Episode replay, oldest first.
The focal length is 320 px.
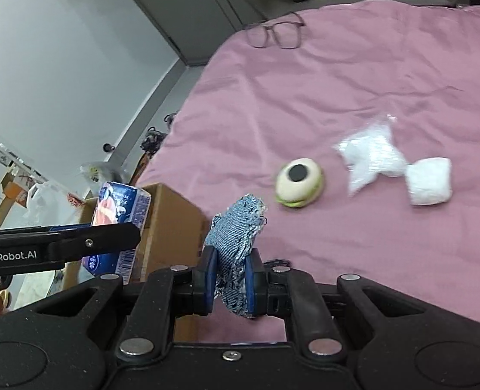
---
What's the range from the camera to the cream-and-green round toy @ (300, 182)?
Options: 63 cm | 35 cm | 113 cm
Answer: 35 cm
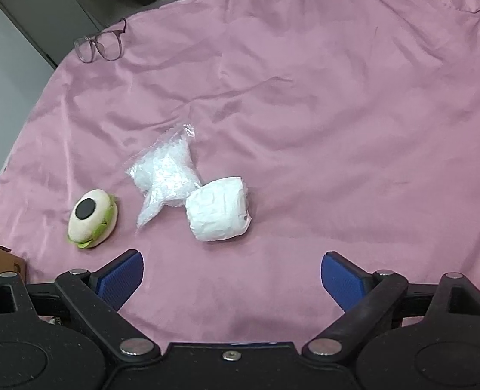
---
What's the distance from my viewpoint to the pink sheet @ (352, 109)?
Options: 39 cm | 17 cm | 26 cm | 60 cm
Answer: 26 cm
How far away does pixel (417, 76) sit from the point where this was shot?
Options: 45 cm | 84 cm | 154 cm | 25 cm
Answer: 25 cm
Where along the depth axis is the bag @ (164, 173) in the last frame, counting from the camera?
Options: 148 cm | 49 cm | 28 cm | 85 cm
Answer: 28 cm
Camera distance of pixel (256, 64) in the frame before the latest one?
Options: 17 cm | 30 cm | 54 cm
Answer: 54 cm
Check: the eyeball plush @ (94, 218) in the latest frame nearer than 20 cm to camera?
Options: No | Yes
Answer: No
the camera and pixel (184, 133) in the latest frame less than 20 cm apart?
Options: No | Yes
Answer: No
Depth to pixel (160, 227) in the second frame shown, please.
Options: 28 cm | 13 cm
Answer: 28 cm
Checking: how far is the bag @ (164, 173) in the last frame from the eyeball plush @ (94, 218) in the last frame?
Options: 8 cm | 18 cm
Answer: 8 cm
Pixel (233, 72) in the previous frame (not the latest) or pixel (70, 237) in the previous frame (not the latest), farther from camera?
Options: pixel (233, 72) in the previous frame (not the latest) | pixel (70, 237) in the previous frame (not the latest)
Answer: pixel (233, 72) in the previous frame (not the latest)
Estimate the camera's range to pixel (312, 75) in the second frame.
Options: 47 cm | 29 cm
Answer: 29 cm
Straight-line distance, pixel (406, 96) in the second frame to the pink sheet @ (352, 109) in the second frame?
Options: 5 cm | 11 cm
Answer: 5 cm
